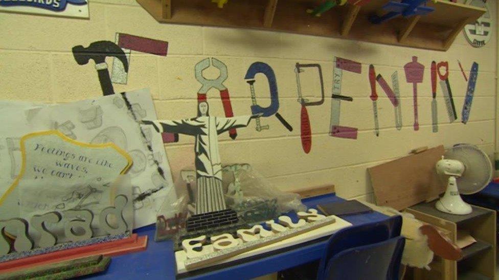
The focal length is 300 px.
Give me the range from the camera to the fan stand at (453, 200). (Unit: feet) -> Around 4.7 ft
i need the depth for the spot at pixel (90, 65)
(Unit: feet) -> Around 3.4 ft
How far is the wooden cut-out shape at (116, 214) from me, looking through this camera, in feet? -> Around 3.0 ft
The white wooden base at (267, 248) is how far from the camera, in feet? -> Around 2.7 ft
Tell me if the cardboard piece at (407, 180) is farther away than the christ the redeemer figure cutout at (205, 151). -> Yep
